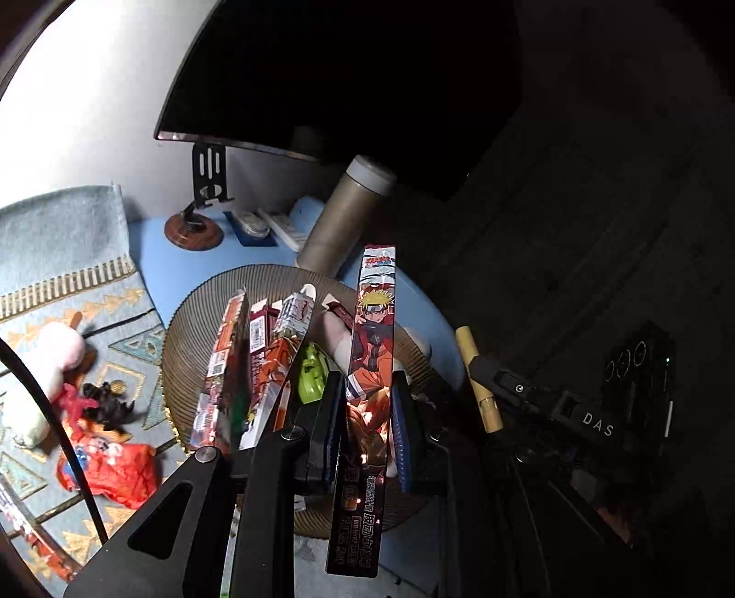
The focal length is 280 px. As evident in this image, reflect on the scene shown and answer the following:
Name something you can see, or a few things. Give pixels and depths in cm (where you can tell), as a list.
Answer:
- bowl (193, 331): 19.4 cm
- tube (466, 347)
- box (371, 368): 11.7 cm
- monitor (321, 74): 23.9 cm
- mat (64, 257)

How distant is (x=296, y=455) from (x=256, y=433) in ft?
0.260

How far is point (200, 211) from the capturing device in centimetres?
39.0

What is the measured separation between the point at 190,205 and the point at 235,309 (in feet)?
0.746

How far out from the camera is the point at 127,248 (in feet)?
0.776

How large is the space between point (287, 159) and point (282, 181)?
4.7 centimetres

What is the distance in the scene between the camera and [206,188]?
0.309 metres

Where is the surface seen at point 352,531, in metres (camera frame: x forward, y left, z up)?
(0.077, 0.004, -0.079)

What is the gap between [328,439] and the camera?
0.081 metres

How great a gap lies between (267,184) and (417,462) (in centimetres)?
50.4

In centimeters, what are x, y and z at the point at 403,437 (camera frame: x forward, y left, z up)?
(8.1, -1.2, -4.1)

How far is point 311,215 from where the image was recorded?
48.5 cm

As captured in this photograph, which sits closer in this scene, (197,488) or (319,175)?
(197,488)

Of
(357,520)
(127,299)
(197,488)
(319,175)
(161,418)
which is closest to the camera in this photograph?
(197,488)

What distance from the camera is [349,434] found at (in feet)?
0.329

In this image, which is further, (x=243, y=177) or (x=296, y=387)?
(x=243, y=177)

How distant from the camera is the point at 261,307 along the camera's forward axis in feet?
0.768

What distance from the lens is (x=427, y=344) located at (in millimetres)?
429
